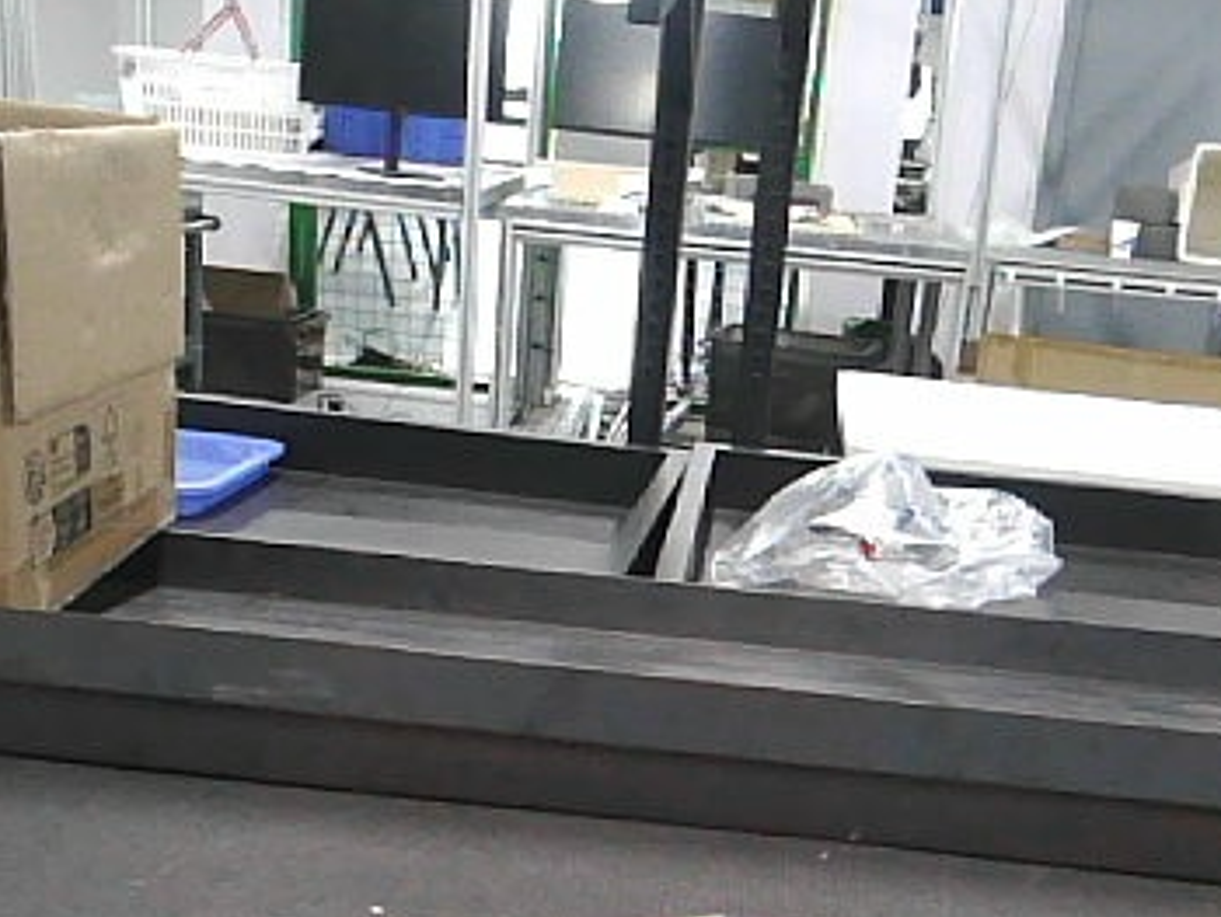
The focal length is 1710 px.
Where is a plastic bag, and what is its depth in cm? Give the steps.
Location: (859, 528)
Endpoints: (759, 515), (1051, 543)
Apparent span = sqrt((1051 - 759)^2 + (543 - 515)^2) = 293 px
Actual span: about 26.3 cm
Distance = focal length * actual span / apparent span = 1710 * 26.3 / 293 = 153.5 cm
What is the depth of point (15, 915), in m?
0.702
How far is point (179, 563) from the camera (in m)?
1.102
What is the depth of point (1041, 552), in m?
1.534
